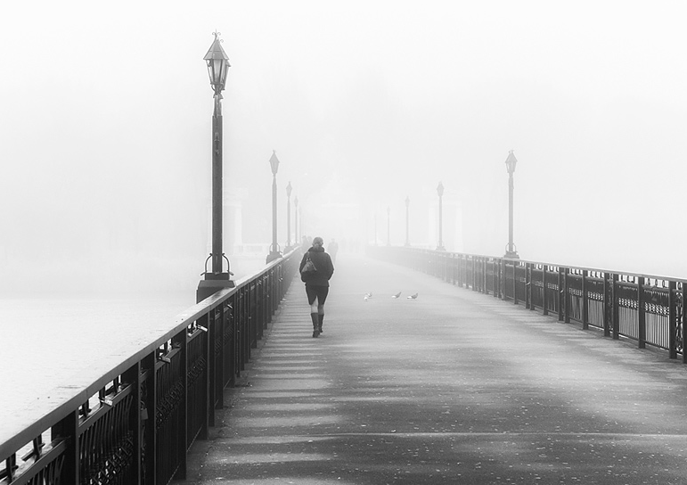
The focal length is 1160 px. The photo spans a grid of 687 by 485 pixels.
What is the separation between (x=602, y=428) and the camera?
10.1 meters

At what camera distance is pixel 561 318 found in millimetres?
23370

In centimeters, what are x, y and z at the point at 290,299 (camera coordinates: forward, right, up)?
(3278, -151, -159)

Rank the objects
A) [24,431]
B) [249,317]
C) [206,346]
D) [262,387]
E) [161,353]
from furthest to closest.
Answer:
[249,317] → [262,387] → [206,346] → [161,353] → [24,431]

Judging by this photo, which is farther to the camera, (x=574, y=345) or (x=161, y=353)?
(x=574, y=345)

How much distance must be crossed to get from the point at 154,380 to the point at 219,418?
4141 millimetres

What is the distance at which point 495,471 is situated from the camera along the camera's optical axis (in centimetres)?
820

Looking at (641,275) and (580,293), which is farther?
(580,293)

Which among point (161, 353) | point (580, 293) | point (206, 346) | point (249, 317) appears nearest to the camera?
point (161, 353)

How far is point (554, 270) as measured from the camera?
2496cm

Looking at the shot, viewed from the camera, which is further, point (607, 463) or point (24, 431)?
point (607, 463)

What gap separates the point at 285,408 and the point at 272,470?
301cm

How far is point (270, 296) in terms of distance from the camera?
23.1 metres

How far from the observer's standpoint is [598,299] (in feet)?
67.3

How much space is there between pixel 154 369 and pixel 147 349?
241 mm

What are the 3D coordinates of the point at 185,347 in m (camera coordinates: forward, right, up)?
(8.00, -1.08, -0.72)

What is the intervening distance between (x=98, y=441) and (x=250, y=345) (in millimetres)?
11094

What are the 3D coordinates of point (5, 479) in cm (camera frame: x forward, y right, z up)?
(381, -110, -77)

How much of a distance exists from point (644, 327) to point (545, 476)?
987 cm

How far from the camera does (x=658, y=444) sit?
9289 millimetres

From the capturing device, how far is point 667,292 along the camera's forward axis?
630 inches

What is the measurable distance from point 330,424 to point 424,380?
3.41m

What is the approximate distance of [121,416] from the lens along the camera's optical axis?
5.78 m
